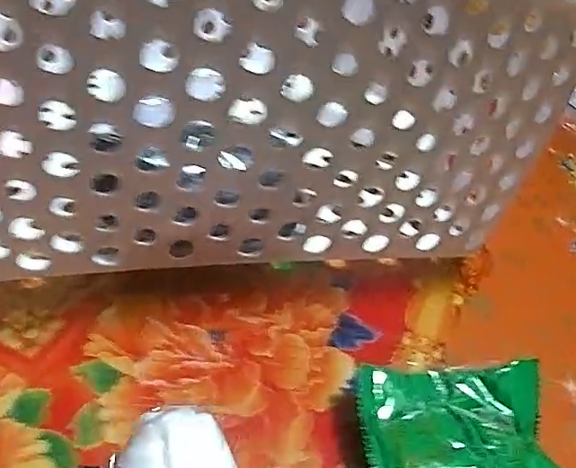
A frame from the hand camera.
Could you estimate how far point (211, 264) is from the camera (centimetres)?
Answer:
That's 18.2 centimetres.
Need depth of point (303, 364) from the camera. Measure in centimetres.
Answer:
Looks like 17.3 centimetres.
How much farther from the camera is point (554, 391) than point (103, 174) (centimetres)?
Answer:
By about 4.8 centimetres.
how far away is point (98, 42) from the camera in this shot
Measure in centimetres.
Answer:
Roughly 11.2 centimetres.
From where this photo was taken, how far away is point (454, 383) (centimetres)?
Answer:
16.6 centimetres, roughly.
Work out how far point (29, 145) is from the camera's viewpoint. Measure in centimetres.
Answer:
Roughly 12.5 centimetres.
